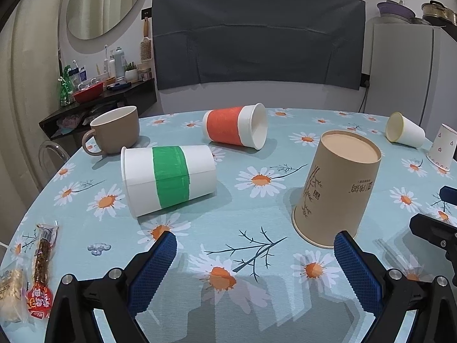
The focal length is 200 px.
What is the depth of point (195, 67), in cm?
84.8
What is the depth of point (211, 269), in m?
0.143
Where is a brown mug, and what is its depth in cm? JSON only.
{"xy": [115, 128], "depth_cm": 26.4}
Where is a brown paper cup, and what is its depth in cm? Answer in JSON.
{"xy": [338, 186], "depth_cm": 13.1}
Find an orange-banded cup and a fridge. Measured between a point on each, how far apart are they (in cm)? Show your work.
Orange-banded cup: at (238, 126), depth ≈ 27.0 cm
Fridge: at (402, 78), depth ≈ 70.0 cm
Gap across the image ≈ 90.6 cm
Depth gap = 70.0 - 27.0 = 43.0 cm
Straight-line distance = √(gap across the image² + depth gap²) = √(90.6² + 43.0²) = 100.3 cm
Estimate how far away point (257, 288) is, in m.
0.131
